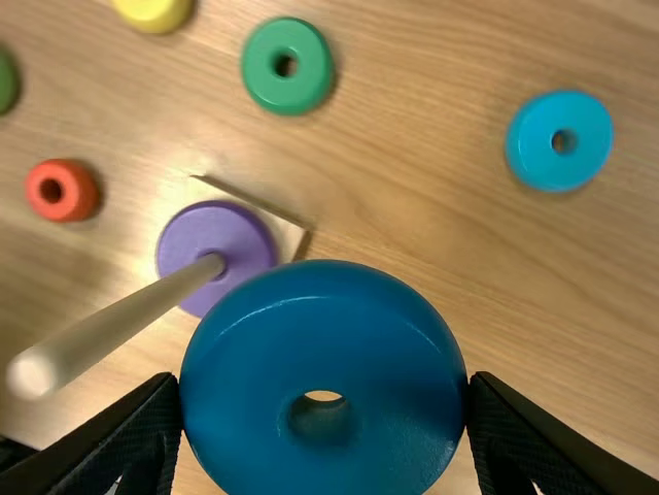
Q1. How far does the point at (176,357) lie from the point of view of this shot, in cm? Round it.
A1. about 30 cm

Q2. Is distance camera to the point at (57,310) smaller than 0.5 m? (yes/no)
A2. yes

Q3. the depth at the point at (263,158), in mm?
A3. about 275 mm

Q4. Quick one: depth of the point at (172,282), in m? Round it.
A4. about 0.19 m

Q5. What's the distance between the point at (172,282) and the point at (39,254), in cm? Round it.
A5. about 18 cm

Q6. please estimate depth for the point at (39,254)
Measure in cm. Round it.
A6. about 30 cm

